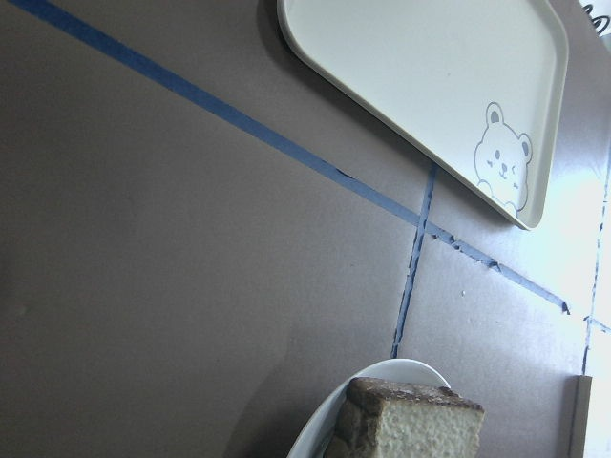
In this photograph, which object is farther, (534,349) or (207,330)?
(534,349)

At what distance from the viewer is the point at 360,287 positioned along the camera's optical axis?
13.13 inches

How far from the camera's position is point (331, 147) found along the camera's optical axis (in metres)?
0.319

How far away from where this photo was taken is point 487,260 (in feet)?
1.463

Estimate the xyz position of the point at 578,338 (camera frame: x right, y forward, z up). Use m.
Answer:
(0.360, 0.586, -0.141)

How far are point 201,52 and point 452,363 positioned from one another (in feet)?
1.092

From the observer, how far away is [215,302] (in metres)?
0.259

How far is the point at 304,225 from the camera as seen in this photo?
301 mm

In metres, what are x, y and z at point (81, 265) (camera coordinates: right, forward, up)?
(-0.109, 0.216, -0.017)

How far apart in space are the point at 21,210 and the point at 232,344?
132mm

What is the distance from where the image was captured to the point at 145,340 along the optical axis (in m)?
0.234

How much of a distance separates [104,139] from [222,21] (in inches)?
4.11

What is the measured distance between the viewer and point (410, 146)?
0.373 metres

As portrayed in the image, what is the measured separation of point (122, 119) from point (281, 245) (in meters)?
0.119

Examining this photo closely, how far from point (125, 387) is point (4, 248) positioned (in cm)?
8.9

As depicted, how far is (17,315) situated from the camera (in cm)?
19.9

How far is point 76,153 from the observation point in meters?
0.215

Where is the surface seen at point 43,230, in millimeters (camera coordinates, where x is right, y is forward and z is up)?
(-122, 206, 1)

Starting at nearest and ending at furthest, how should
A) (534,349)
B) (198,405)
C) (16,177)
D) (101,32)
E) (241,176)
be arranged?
1. (16,177)
2. (101,32)
3. (198,405)
4. (241,176)
5. (534,349)

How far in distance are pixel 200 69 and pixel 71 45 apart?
6.8 centimetres

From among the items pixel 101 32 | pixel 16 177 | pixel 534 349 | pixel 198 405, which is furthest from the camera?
pixel 534 349

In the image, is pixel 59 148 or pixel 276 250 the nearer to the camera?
pixel 59 148
